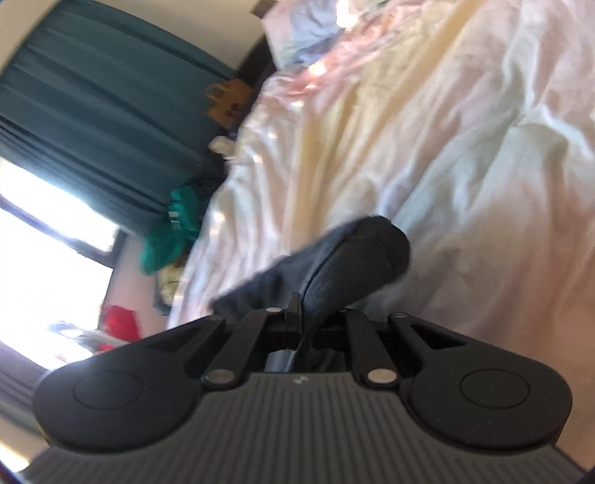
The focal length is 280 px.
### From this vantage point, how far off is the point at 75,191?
47.9 inches

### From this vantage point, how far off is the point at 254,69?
54.4 inches

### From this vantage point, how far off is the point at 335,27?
20.7 inches

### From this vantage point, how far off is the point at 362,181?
10.9 inches

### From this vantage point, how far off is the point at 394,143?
10.1 inches

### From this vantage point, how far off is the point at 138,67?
50.1 inches

